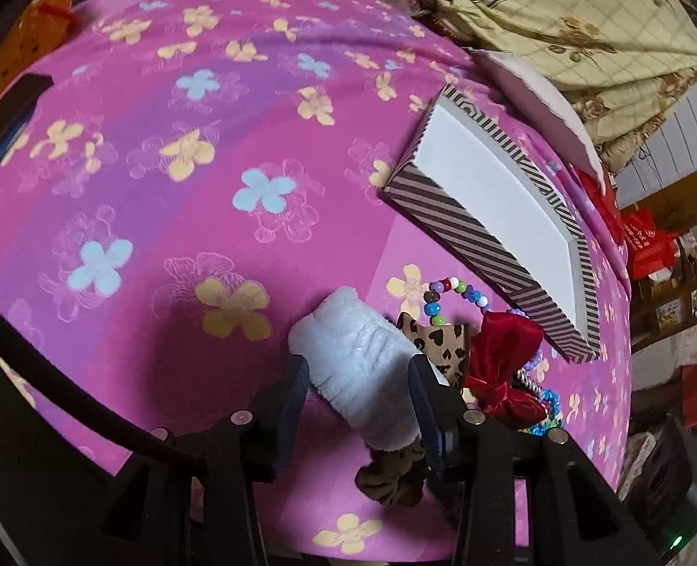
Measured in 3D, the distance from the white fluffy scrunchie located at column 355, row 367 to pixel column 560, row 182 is 638 mm.
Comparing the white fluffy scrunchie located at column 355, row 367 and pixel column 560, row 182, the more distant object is pixel column 560, row 182.
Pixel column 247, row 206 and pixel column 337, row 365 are 109 mm apart.
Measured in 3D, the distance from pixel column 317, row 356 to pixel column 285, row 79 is 240 mm.
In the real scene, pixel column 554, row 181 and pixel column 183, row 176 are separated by 636 mm, point to point.
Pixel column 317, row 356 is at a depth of 134 mm.
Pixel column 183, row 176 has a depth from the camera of 152 mm.
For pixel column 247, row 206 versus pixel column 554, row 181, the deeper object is pixel column 554, row 181.
